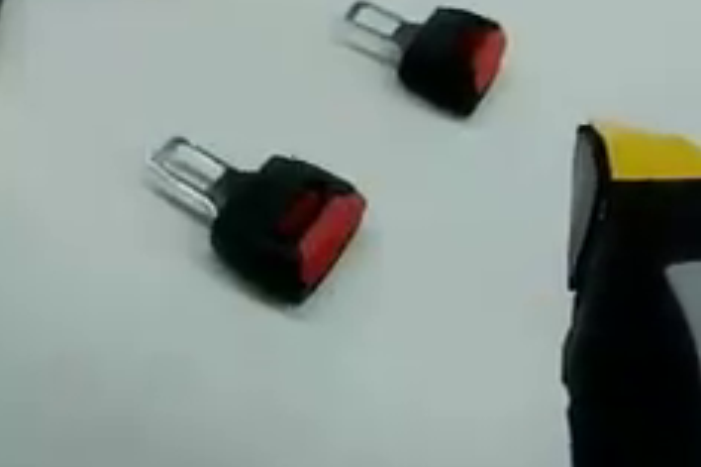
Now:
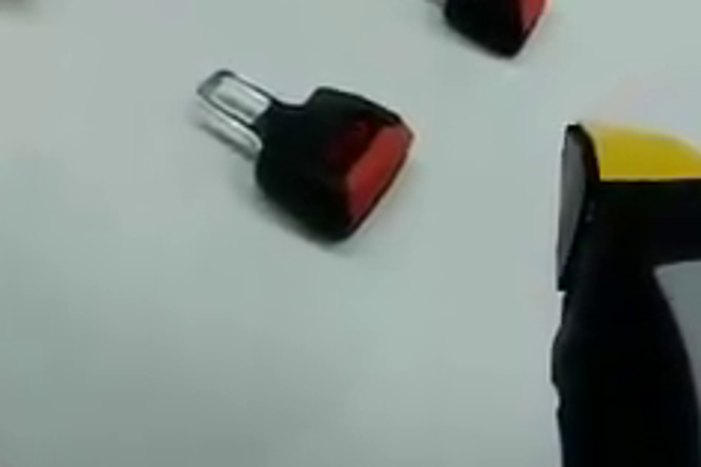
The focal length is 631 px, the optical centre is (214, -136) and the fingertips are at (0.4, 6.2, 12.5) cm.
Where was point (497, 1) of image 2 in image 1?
[452, 62]
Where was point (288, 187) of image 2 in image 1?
[242, 253]
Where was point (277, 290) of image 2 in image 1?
[234, 350]
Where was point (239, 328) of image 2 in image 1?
[197, 388]
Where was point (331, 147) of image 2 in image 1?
[284, 215]
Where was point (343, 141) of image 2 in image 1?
[295, 209]
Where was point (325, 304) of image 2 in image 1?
[281, 365]
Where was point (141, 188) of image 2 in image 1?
[99, 253]
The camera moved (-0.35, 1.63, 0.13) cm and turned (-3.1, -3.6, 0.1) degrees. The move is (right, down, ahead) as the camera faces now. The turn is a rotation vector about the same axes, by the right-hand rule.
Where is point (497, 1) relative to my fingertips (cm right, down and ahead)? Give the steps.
In image 1: (452, 62)
Lens distortion: too large to triangulate
Depth by eye ≈ 27.9 cm
Right of the camera ≈ 13.7 cm
Down from the camera ≈ 6.6 cm
From the fingertips = (right, down, depth) - fingertips = (13.7, 6.6, 27.9) - (0.4, 6.2, 12.5) = (13.3, 0.4, 15.4) cm
Would closing now pinch that exact spot? no
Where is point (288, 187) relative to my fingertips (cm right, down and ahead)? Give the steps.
In image 1: (242, 253)
Lens distortion: too large to triangulate
Depth by eye ≈ 20.9 cm
Right of the camera ≈ 2.7 cm
Down from the camera ≈ 11.8 cm
From the fingertips = (right, down, depth) - fingertips = (2.7, 11.8, 20.9) - (0.4, 6.2, 12.5) = (2.3, 5.6, 8.4) cm
Would closing now pinch that exact spot? no
